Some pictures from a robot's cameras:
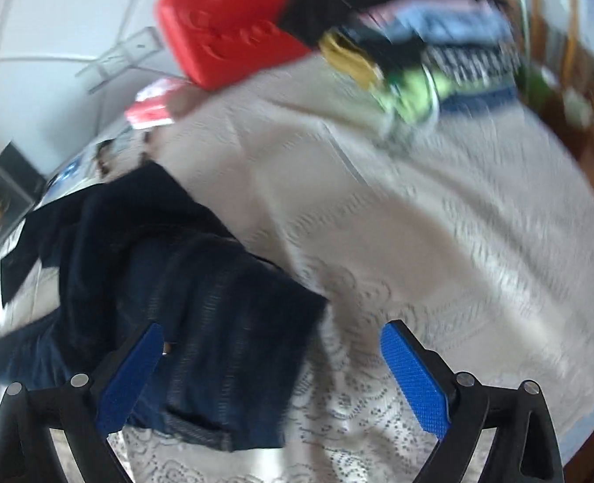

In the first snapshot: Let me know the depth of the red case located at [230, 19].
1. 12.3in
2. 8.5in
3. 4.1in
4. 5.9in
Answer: 1.
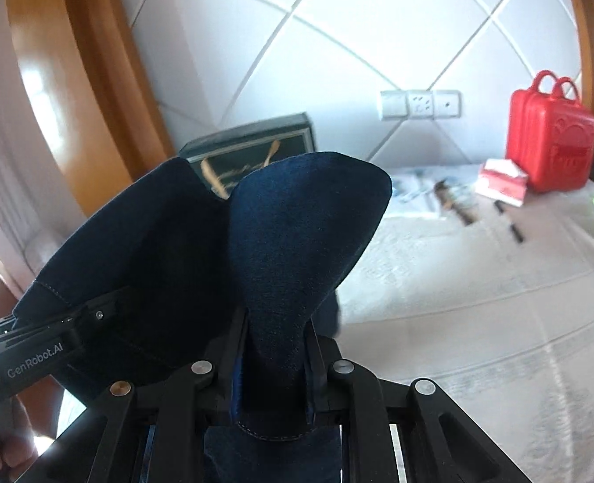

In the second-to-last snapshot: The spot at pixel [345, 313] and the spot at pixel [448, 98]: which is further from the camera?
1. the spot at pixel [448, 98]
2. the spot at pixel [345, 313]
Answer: 1.
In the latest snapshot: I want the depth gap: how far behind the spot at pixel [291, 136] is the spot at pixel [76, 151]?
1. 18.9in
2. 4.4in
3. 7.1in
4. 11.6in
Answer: 2.
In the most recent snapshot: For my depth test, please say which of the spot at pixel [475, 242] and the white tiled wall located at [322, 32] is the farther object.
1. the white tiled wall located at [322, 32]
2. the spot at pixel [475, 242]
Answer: 1.
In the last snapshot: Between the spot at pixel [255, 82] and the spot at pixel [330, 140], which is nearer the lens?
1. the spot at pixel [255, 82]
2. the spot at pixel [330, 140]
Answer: 1.
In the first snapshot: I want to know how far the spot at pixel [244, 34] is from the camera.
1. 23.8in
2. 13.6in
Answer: 2.
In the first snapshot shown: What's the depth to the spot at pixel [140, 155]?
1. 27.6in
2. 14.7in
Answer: 2.
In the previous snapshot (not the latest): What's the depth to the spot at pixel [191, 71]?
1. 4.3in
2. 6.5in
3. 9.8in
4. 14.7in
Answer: 4.
